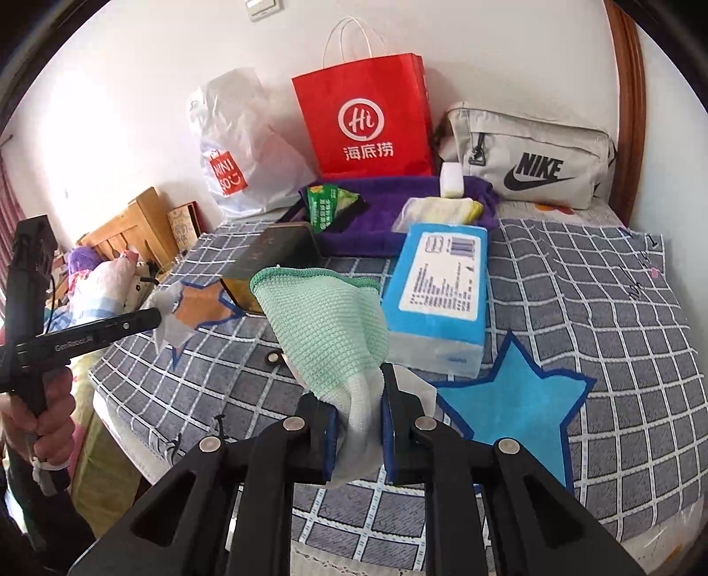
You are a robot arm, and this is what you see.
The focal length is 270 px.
The point at (496, 308) is at a depth of two hundred sixty-four millimetres.
The photo places the point at (161, 239) at a depth of eight hundred twelve millimetres.
The depth of the point at (232, 200) is five hundred twenty-four millimetres.
The distance from the camera to the point at (451, 265) minus the distance to the point at (479, 454) comes out to one hundred seventy-seven millimetres.
The point at (135, 371) lies at roughly two hundred ninety-seven millimetres from the camera.
The point at (524, 304) is at a depth of two hundred sixty millimetres.
